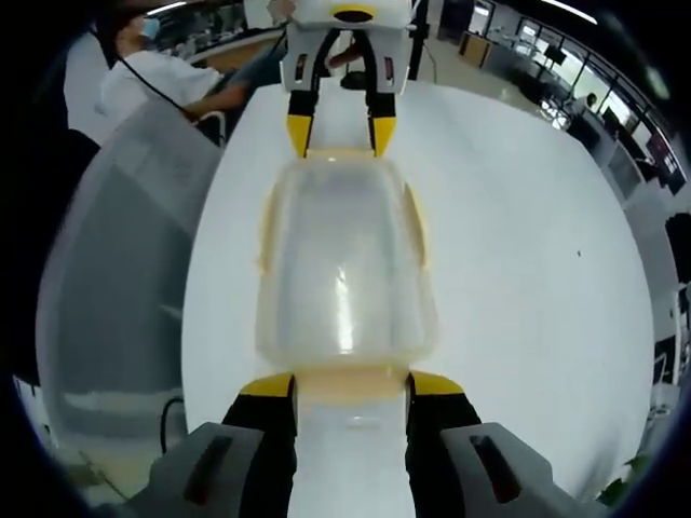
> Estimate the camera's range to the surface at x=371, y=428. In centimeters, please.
~17.3 centimeters.
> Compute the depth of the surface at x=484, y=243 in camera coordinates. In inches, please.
~9.7 inches.
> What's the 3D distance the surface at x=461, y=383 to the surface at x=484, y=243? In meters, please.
~0.166 meters.
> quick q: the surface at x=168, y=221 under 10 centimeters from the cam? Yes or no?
No.
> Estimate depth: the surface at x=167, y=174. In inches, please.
~9.0 inches.
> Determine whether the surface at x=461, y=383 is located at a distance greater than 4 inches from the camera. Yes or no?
Yes.
